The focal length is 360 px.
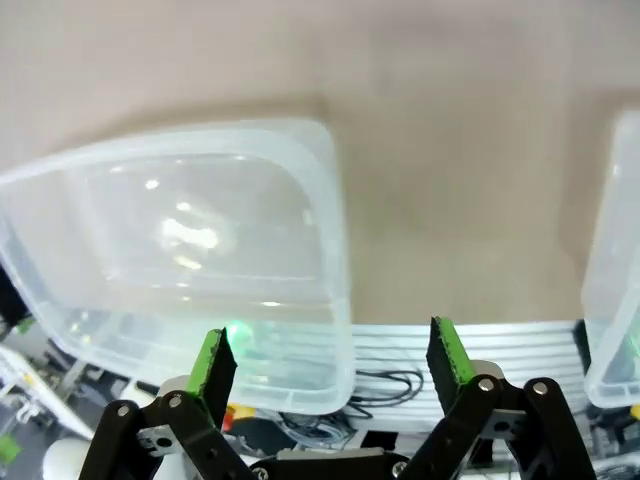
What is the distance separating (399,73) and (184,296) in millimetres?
297

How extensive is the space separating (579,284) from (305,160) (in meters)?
0.254

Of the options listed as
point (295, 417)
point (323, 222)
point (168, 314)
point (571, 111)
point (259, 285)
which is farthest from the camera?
point (295, 417)

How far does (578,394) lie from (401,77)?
2.199 feet

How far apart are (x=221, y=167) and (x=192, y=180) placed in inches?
1.25

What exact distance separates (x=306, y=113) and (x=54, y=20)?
257 mm

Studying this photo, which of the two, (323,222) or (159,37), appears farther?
(159,37)

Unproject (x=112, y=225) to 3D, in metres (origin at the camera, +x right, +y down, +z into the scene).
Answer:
(-0.212, -0.023, 0.330)

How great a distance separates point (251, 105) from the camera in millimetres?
231

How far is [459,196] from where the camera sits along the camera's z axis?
0.234m

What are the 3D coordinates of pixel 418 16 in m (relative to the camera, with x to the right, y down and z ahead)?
(0.057, -0.134, 0.176)

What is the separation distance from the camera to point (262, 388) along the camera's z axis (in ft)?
0.872

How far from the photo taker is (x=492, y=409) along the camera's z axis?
0.089m

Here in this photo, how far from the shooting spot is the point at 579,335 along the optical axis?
436 millimetres

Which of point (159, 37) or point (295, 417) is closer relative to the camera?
point (159, 37)

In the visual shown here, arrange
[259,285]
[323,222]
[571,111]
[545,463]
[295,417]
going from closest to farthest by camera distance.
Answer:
[545,463], [323,222], [571,111], [259,285], [295,417]

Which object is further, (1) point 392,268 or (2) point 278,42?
(1) point 392,268

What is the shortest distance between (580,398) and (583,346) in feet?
0.720

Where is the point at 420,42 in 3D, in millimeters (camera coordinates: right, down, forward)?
(59, -121, 185)

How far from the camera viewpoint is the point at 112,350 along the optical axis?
0.318 metres

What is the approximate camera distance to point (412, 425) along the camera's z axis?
0.675 m

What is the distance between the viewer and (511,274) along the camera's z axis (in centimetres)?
25.9

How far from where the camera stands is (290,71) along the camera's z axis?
0.212m
